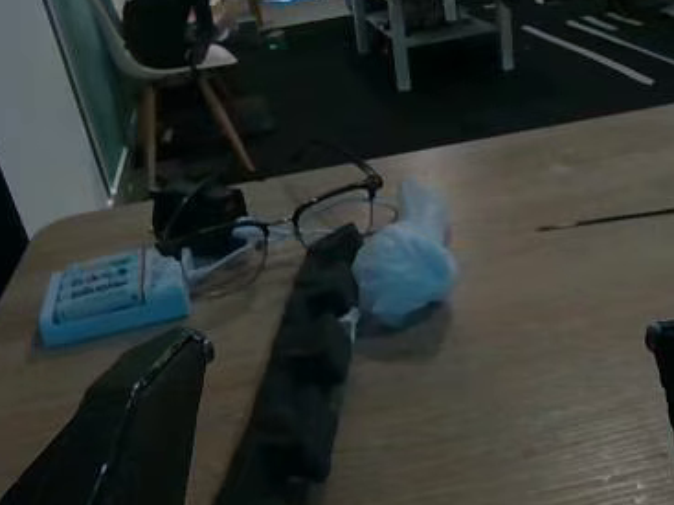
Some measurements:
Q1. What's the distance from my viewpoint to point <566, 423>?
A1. Roughly 32.0 centimetres.

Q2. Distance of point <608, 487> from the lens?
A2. Roughly 28.5 centimetres.

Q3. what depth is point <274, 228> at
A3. Roughly 49.7 centimetres.

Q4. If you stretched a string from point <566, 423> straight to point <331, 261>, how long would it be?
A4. Roughly 16.4 centimetres.

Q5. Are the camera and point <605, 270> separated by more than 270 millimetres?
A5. Yep.

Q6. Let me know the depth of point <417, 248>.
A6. Roughly 39.2 centimetres.

